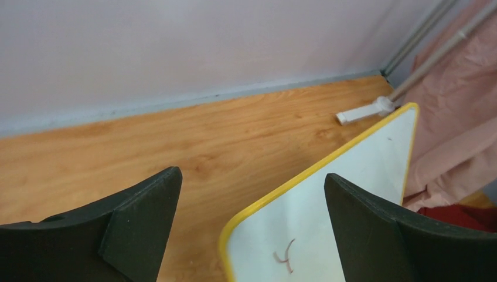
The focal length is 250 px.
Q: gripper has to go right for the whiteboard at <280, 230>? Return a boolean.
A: true
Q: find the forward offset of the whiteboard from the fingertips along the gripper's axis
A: 1.1 cm
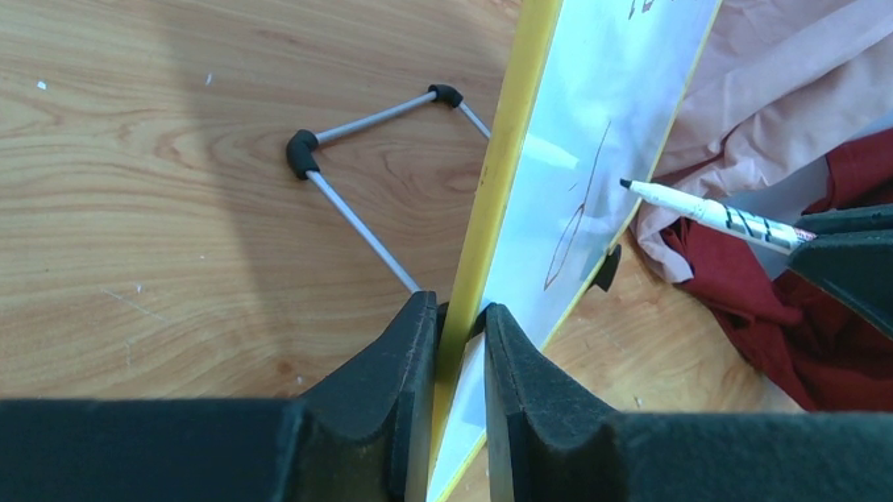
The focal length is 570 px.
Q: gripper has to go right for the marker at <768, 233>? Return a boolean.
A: true
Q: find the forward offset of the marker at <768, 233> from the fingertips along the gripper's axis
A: 5.8 cm
